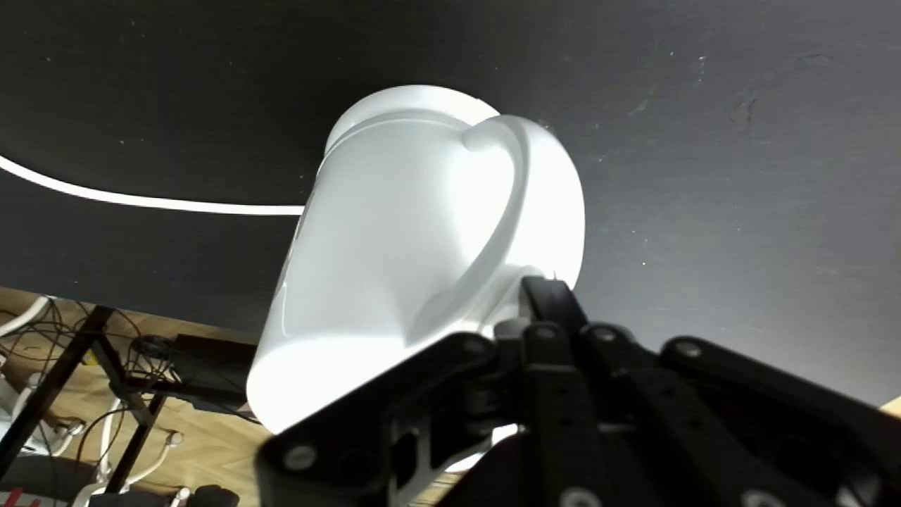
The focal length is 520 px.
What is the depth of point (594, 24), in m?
0.27
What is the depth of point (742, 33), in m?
0.27
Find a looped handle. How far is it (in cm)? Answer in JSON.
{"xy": [554, 193], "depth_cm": 19.5}
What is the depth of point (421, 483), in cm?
10.6
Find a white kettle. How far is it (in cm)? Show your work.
Location: (372, 239)
Endpoints: (278, 285), (565, 150)
Apparent size = sqrt((565 - 278)^2 + (285 - 150)^2) = 317 px
Physical size: about 13.5 cm
Depth = focal length * physical size / apparent size = 520 * 13.5 / 317 = 22.1 cm
